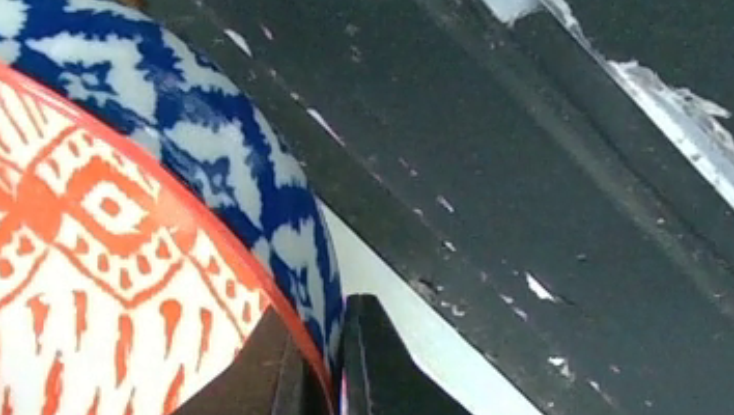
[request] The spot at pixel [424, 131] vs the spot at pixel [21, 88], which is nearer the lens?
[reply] the spot at pixel [21, 88]
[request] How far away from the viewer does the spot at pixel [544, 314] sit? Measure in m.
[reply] approximately 0.200 m
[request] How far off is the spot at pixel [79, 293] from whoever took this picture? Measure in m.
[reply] approximately 0.171 m
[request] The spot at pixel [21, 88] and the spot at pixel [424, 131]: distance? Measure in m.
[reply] approximately 0.097 m
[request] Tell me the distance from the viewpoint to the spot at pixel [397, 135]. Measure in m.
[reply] approximately 0.185 m
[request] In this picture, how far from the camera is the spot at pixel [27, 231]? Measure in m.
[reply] approximately 0.167 m
